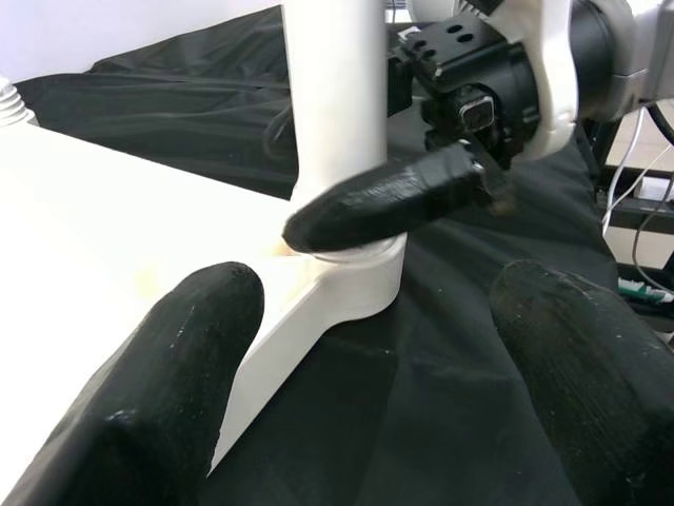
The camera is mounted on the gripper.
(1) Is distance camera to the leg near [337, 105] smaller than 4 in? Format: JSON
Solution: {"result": false}
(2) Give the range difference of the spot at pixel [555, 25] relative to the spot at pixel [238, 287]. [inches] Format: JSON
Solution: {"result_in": 2.0}
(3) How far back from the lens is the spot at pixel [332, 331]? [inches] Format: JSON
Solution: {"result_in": 8.7}
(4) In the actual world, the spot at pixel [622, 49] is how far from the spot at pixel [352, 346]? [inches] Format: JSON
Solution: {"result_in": 6.5}
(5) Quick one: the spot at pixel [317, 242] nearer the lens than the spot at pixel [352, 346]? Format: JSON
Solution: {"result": true}
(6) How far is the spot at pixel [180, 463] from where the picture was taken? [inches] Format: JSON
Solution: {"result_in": 2.4}
